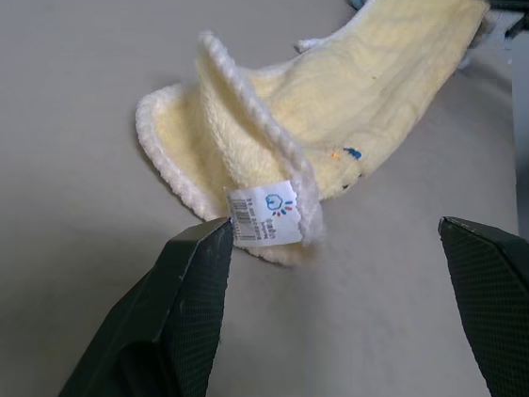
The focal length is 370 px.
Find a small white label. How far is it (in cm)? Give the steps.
Pixel: (266, 215)
Opposite edges: (260, 186), (270, 246)
Size in the image = √((270 - 260)² + (246 - 186)²) = 61 px
True size ≈ 2.4 cm
Depth = focal length × true size / size in the image = 370 × 2.4 / 61 = 14.6 cm
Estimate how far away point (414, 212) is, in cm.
22.7
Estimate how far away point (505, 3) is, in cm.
36.5
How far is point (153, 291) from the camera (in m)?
0.065
